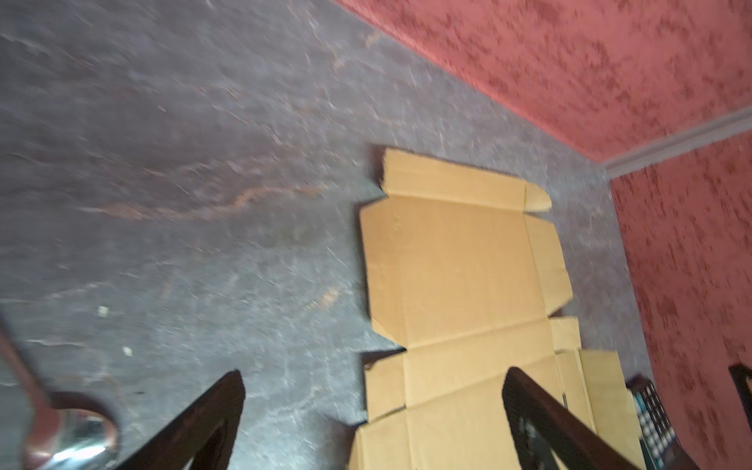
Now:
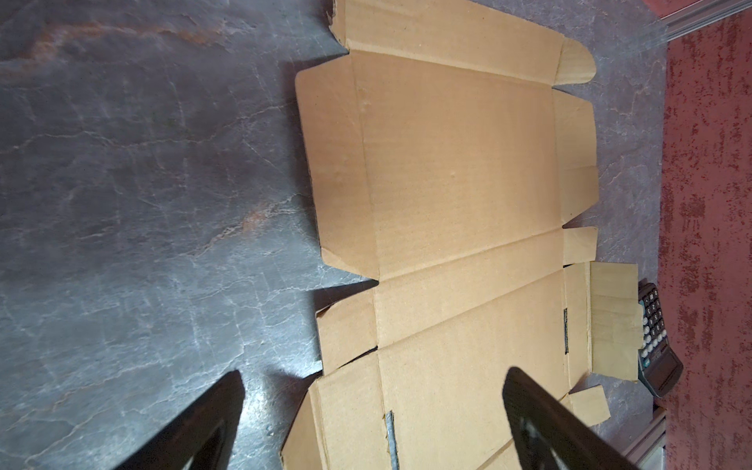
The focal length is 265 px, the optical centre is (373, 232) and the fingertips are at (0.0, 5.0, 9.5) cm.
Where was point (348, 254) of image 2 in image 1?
[387, 324]
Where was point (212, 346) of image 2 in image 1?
[294, 387]
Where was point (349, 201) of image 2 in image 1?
[388, 287]
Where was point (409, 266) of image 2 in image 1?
[429, 339]
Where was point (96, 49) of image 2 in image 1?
[262, 199]
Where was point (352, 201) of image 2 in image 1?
[389, 287]
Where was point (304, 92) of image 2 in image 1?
[364, 218]
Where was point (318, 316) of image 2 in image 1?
[366, 370]
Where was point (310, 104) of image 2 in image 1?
[366, 225]
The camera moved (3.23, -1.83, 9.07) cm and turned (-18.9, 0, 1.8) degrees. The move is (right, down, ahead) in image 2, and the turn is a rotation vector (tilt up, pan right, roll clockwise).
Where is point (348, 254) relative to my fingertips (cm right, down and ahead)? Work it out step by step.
Same point in image 1: (387, 324)
Lens distortion: small
Without the rotation = (387, 324) rotated by (18.9, 0, -1.8) degrees = (388, 233)
Disparity in x = 388 - 348 = 40 px
Pixels from centre = 388 - 373 = 15 px
Depth = (focal length × move right - pixels from centre × move ahead) / disparity = (265 × 3.23 - 15 × 9.07) / 40 = (855.95 - 136.05) / 40 = 719.9 / 40 = 18.0 cm
Right of the camera = (x - centre x) × depth / focal length = (348 - 373) × 18.0 / 265 = -1.7 cm
Down from the camera = (y - centre y) × depth / focal length = (254 - 232) × 18.0 / 265 = 1.5 cm
From the fingertips = (right, down, depth) - fingertips = (-1.7, 1.5, 18.0) - (0.0, 5.0, 9.5) = (-1.7, -3.5, 8.5) cm
Is that point where the fingertips would close? no
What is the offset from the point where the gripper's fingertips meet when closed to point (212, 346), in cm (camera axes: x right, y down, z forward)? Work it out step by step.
Same point in image 1: (294, 387)
Lens distortion: small
Without the rotation = (294, 387) rotated by (18.9, 0, -1.8) degrees = (307, 288)
Disparity in x = 307 - 212 = 95 px
Pixels from centre = 307 - 373 = -66 px
Depth = (focal length × move right - pixels from centre × move ahead) / disparity = (265 × 3.23 - (-66) × 9.07) / 95 = (855.95 - (-598.62)) / 95 = 1454.57 / 95 = 15.3 cm
Right of the camera ≈ -9.3 cm
Down from the camera ≈ 6.2 cm
From the fingertips = (right, down, depth) - fingertips = (-9.3, 6.2, 15.3) - (0.0, 5.0, 9.5) = (-9.3, 1.2, 5.8) cm
Is that point where the fingertips would close? no
